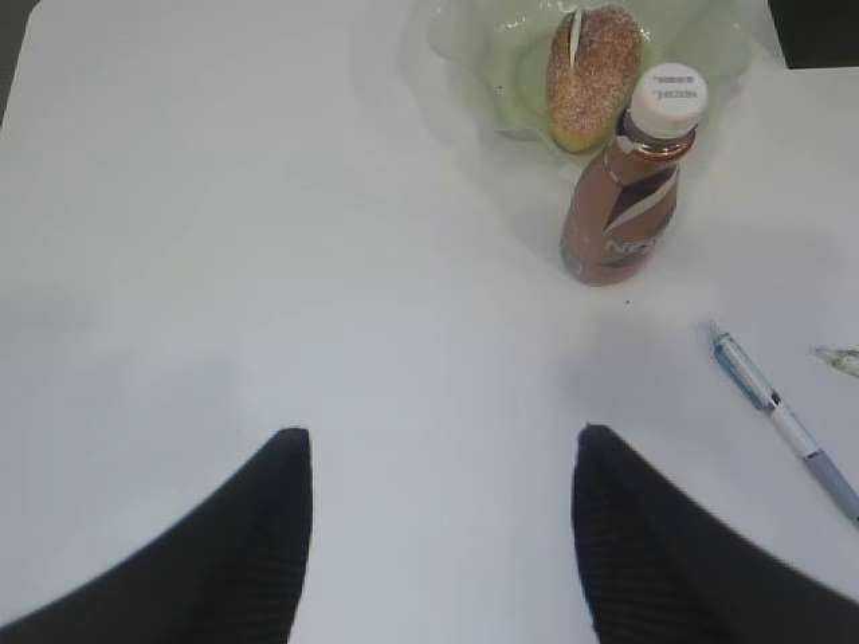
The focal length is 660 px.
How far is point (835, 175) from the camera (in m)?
0.466
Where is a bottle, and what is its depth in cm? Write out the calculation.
Pixel: (624, 197)
Edges: (600, 153), (675, 197)
Size in pixels = √((675 − 600)² + (197 − 153)²) = 87 px
Real size ≈ 4.8 cm
Depth = focal length × real size / size in pixels = 660 × 4.8 / 87 = 36.4 cm
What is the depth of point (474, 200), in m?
0.468
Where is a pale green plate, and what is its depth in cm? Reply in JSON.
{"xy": [497, 39], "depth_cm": 51.3}
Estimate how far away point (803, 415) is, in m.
0.401
